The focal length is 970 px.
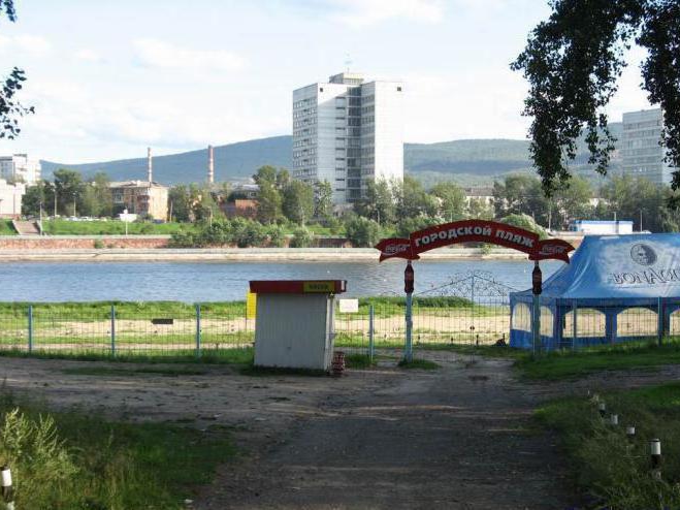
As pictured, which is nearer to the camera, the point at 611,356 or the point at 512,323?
the point at 611,356

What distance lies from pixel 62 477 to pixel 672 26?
45.9 feet

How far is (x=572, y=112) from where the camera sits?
19591mm

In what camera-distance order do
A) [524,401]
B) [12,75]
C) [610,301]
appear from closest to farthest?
[12,75], [524,401], [610,301]

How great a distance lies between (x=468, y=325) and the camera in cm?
4328

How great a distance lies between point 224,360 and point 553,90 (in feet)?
39.4

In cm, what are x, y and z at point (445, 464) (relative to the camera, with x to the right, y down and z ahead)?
(132, 262, 1216)

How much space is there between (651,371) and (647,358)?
322 cm

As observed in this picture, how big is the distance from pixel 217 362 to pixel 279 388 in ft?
19.5

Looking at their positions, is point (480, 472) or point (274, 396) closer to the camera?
point (480, 472)

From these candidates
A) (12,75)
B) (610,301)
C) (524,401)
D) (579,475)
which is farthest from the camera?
(610,301)

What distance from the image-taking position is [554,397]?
1862 centimetres

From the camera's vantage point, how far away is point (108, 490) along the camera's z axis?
958 cm

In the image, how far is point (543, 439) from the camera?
45.5ft

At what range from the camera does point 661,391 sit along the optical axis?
17.4 metres

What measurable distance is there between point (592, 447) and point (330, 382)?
12371 mm

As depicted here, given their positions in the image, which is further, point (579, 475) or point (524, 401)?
point (524, 401)

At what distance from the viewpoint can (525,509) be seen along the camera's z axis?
32.2 feet

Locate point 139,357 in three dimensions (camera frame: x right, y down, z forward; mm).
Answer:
(-5696, 2922, 27550)

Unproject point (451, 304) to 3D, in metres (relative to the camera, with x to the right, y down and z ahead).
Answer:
(6.22, 2.73, 54.00)

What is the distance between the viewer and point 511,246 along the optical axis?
96.8 feet

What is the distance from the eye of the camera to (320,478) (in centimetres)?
1123

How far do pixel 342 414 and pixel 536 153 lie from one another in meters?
7.29
